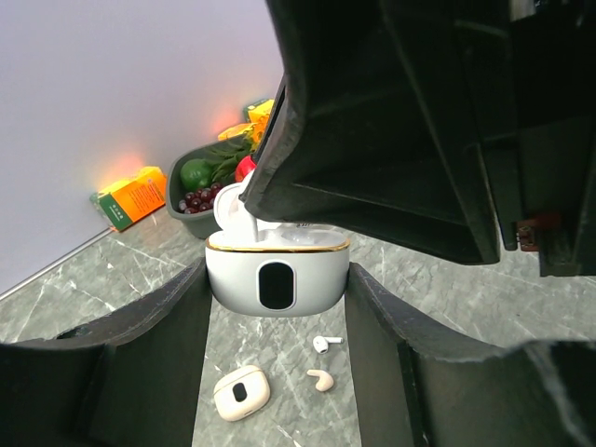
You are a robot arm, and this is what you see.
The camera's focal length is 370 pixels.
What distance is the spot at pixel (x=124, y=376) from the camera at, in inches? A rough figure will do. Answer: 3
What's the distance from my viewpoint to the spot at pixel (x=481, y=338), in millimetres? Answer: 365
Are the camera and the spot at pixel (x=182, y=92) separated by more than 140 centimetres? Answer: No
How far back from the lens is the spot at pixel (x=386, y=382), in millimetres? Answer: 79
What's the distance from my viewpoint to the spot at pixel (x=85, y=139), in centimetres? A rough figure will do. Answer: 64
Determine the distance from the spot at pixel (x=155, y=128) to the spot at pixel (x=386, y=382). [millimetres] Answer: 746
